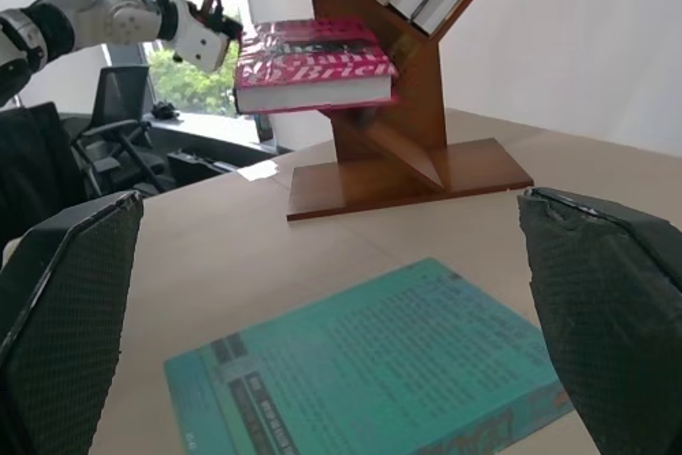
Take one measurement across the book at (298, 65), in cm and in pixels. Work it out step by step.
Real size ≈ 15.2 cm
Opposite edges: (236, 68), (391, 61)
Size in the image = √((391 − 236)² + (68 − 61)²) = 155 px
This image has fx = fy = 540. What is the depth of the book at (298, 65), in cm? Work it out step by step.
Depth = focal length × real size ÷ size in the image = 540 × 15.2 ÷ 155 = 53.0 cm
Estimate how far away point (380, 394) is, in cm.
32.5
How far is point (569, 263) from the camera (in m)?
0.084
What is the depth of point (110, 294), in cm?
8.4
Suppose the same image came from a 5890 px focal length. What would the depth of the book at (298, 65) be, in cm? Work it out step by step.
Depth = focal length × real size ÷ size in the image = 5890 × 15.2 ÷ 155 = 577.6 cm
